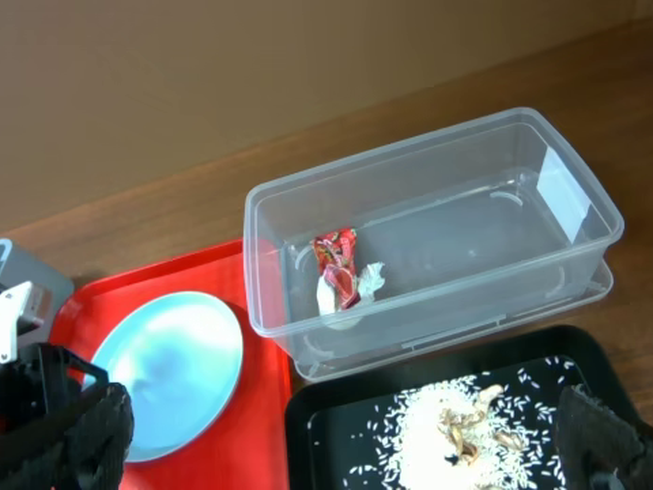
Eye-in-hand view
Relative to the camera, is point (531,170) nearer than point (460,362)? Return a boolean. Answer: false
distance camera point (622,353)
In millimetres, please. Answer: Somewhere near 373 mm.
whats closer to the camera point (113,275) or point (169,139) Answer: I'd say point (113,275).
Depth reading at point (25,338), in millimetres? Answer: 500 mm or so.
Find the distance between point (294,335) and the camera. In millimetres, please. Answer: Point (294,335) sits about 370 mm away.
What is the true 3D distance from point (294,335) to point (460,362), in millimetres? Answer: Best guess: 150 mm.
